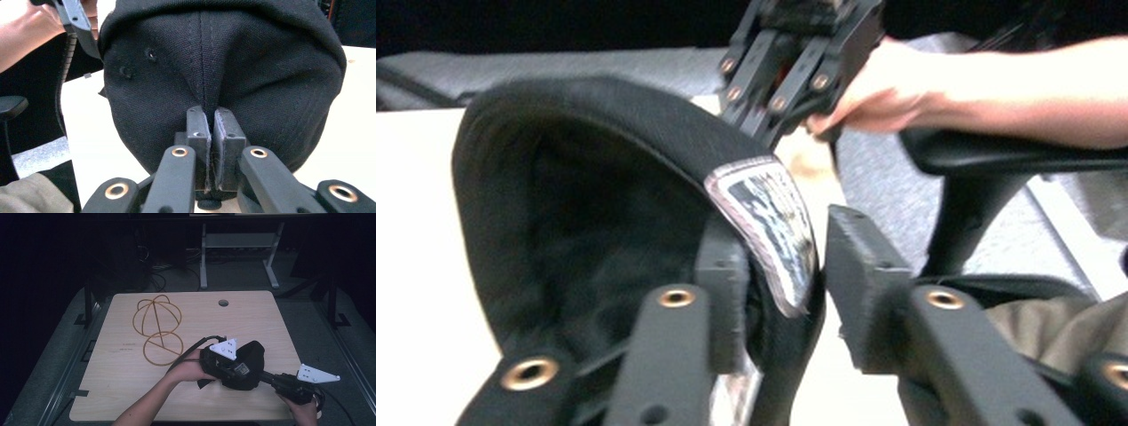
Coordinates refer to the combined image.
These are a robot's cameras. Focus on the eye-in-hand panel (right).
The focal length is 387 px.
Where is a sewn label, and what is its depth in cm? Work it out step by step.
Pixel: (767, 223)
Endpoints: (734, 161), (811, 287)
Size in pixels = √((811 − 734)² + (287 − 161)²) = 148 px
True size ≈ 3.6 cm
Distance from the camera = focal length × true size / size in pixels = 387 × 3.6 / 148 = 9.4 cm
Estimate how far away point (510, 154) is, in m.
0.150
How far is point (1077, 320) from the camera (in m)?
0.330
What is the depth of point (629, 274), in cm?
19.1
